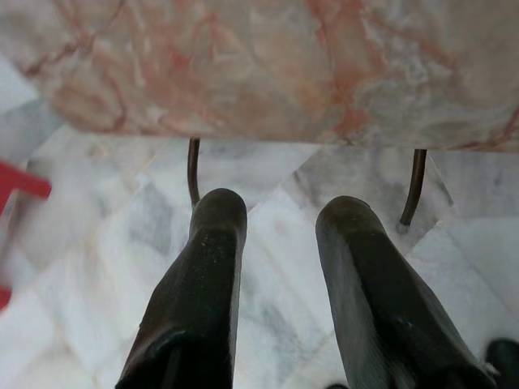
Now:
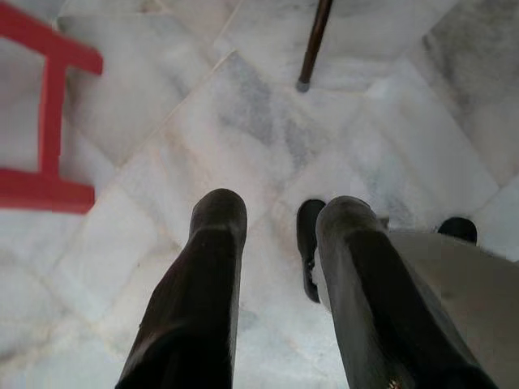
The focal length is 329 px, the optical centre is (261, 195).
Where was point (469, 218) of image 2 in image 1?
hidden
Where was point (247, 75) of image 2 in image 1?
[157, 200]
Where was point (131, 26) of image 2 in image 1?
[79, 164]
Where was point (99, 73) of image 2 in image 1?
[45, 197]
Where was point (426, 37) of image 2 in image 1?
[296, 172]
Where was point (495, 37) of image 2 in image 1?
[349, 173]
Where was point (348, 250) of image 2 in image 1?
on the gripper
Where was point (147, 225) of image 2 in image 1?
[47, 327]
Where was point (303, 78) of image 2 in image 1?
[194, 201]
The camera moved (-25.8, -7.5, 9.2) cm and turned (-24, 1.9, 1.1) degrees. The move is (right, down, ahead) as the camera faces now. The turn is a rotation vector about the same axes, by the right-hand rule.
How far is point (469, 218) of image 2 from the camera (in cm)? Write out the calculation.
Match in image 1: hidden, so can't triangulate
Estimated depth ≈ 61.1 cm
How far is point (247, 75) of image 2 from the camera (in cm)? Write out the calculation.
Match in image 1: (157, 200)
Lens distortion: small
Without the rotation = (157, 200) rotated by (24, -1.9, -1.1) degrees = (134, 56)
Parallax in x = 134 - 247 = -113 px
Pixels from centre = 134 - 261 = -127 px
Depth = (focal length · move right - pixels from centre · move ahead) / parallax = (329 · (-25.8) - (-127) · 9.2) / (-113) = (-8488.2 - (-1168.4)) / (-113) = -7319.8 / (-113) = 64.8 cm
